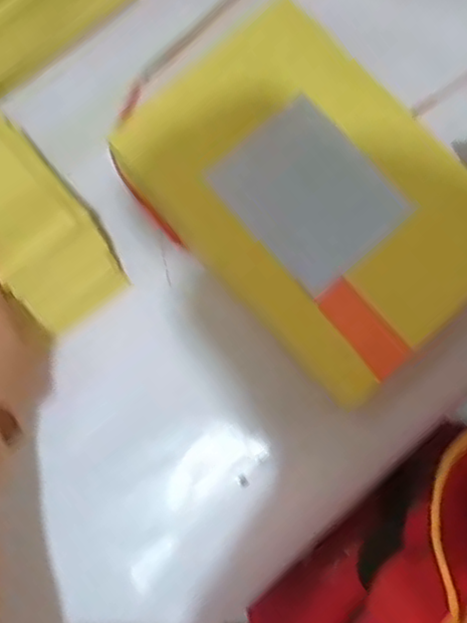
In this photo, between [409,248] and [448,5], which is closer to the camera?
[409,248]

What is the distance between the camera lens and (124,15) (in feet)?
1.675

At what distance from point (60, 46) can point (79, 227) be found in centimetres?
13.4

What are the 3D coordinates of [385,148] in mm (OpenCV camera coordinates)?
(99, -107, 445)

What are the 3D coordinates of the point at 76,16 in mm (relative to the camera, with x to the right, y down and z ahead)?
(-113, -213, 494)

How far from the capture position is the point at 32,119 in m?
0.495

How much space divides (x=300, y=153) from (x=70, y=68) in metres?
0.190

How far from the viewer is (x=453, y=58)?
519 millimetres

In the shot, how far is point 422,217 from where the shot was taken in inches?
17.78

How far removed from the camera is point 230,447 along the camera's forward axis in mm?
491

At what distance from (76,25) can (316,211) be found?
22.6 centimetres

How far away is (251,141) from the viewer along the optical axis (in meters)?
0.434

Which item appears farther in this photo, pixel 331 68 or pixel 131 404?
pixel 131 404

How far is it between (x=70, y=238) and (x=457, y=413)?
0.289 meters

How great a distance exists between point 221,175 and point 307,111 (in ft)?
0.225

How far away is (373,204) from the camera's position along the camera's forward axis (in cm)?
44.2

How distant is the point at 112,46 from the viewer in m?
0.512

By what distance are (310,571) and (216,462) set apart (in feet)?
0.368

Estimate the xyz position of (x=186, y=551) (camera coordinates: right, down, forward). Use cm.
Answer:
(-3.1, 16.0, 47.0)

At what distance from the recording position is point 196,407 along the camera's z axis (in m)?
0.494
